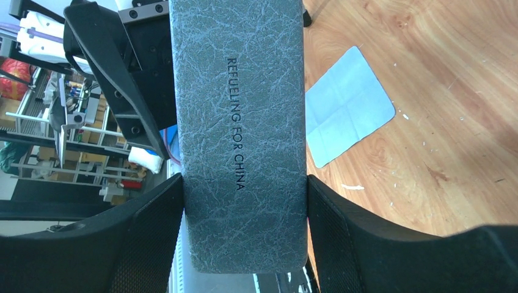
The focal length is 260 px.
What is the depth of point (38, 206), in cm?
384.5
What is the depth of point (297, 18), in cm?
12.6
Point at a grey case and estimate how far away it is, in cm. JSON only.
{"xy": [238, 50], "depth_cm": 12.7}
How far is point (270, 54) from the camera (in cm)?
12.7
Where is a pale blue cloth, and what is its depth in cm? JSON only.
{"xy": [349, 107], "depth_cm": 36.7}
